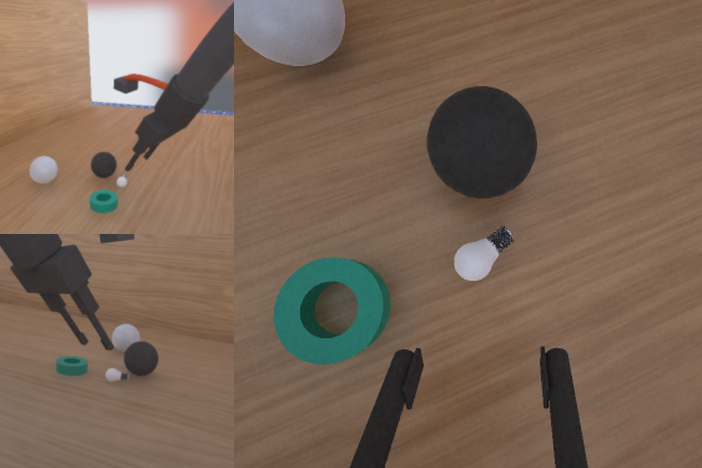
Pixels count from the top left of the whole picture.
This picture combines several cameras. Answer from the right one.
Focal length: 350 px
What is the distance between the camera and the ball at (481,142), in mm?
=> About 180 millimeters.
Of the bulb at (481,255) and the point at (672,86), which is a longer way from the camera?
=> The point at (672,86).
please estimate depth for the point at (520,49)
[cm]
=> About 25.8 centimeters.
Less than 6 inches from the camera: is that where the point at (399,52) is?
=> No.
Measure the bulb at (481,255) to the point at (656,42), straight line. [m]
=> About 0.224 meters.
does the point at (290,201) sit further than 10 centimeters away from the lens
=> Yes.
